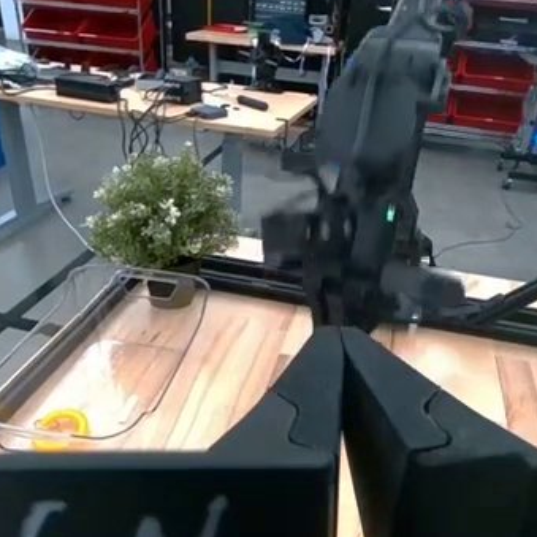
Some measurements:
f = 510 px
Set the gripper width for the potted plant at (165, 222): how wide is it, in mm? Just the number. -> 176
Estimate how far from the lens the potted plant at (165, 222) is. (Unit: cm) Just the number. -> 62.1
